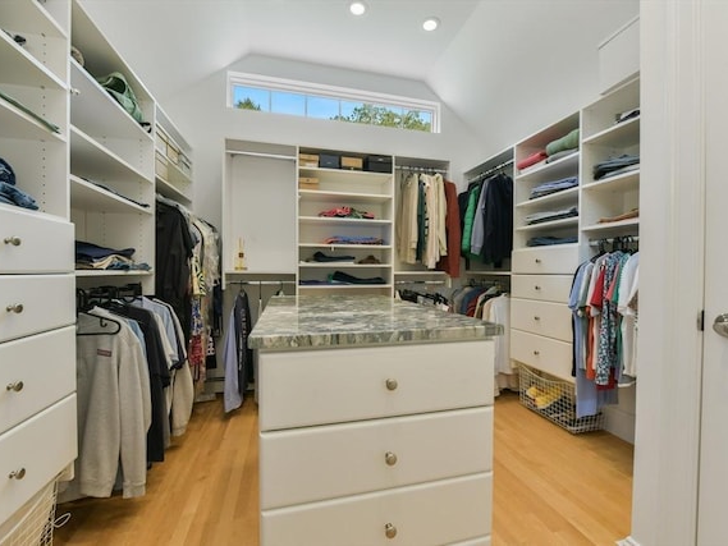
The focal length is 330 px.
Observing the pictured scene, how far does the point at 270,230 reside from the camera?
3127mm

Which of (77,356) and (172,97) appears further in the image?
(172,97)

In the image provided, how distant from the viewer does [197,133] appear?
307 centimetres

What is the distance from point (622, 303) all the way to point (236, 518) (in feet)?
7.14

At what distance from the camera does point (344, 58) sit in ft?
10.2

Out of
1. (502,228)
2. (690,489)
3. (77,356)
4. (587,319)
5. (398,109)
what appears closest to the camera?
(690,489)

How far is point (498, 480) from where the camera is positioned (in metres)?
1.75

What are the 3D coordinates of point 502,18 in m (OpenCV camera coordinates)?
(1.01, -1.86, 2.42)

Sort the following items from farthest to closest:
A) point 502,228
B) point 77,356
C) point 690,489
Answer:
point 502,228, point 77,356, point 690,489

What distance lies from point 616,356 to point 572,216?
97 cm

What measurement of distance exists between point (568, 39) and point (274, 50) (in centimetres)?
239

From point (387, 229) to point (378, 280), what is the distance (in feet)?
1.70

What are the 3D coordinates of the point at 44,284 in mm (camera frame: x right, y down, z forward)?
(-1042, 37, 1123)

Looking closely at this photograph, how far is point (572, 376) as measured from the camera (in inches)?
83.9

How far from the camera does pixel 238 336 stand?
267cm

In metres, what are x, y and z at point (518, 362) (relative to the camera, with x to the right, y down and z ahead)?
(1.28, 0.74, 2.72)

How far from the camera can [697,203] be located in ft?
3.43

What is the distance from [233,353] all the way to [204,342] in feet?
0.76

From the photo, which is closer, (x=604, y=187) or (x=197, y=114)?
(x=604, y=187)

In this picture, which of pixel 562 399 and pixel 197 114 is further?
pixel 197 114

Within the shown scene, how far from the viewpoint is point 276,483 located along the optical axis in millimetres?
834

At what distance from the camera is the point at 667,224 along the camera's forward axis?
111cm

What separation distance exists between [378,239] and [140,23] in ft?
7.18
